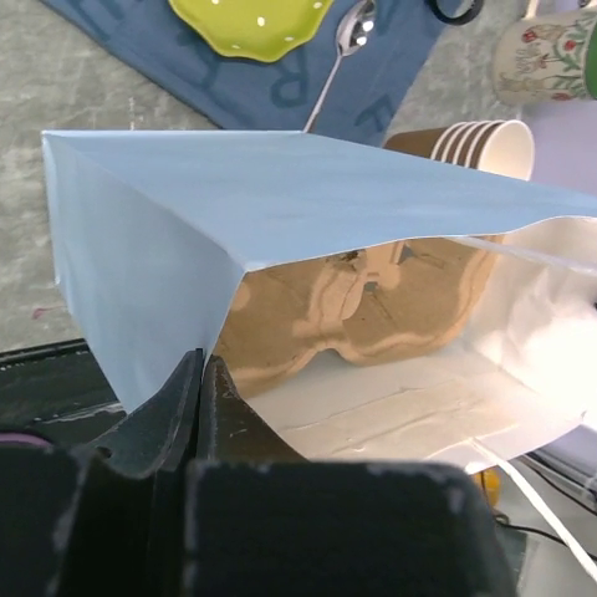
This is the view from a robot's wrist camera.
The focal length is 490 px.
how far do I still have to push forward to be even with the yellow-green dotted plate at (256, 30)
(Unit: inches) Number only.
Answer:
15.2
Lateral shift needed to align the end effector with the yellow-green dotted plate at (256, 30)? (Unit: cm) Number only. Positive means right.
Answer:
2.9
